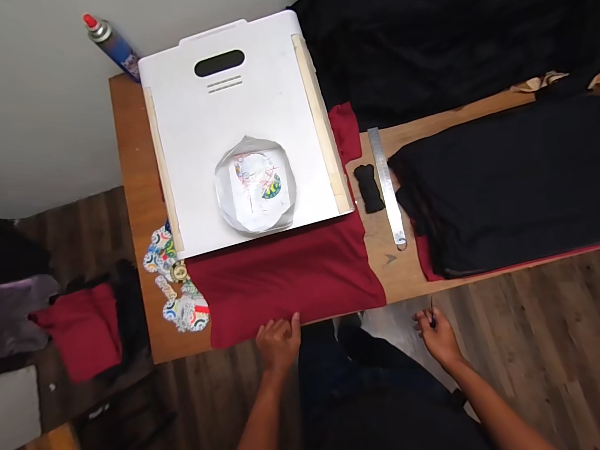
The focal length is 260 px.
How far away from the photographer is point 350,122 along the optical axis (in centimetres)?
73.2

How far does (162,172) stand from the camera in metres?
0.614

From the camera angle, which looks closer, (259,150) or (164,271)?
(259,150)

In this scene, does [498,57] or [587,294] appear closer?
[498,57]

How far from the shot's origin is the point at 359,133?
2.390ft

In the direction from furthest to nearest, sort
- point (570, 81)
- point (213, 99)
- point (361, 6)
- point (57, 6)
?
1. point (57, 6)
2. point (570, 81)
3. point (213, 99)
4. point (361, 6)

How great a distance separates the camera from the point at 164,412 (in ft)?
4.652

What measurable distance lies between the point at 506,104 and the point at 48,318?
1492mm

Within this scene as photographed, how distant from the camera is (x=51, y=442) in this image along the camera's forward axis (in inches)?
37.93

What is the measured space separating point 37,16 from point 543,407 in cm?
315.7

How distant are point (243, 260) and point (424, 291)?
472mm

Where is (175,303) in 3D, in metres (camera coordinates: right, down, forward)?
(-0.341, 0.216, 0.724)

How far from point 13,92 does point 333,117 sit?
161.2 centimetres

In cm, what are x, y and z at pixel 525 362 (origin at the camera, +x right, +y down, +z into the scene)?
(113.0, 69.1, 132.2)

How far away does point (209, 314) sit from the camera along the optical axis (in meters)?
0.712

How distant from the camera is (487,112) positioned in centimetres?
71.3

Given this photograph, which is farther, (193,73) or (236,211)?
(193,73)

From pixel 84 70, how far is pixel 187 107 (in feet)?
4.771

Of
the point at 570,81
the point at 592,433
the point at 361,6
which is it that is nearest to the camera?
the point at 361,6

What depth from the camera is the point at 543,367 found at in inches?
51.67

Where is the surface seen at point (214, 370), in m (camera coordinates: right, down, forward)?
(-0.479, 0.821, 1.485)

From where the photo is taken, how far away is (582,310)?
1.315m

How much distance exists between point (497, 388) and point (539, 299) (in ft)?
1.637
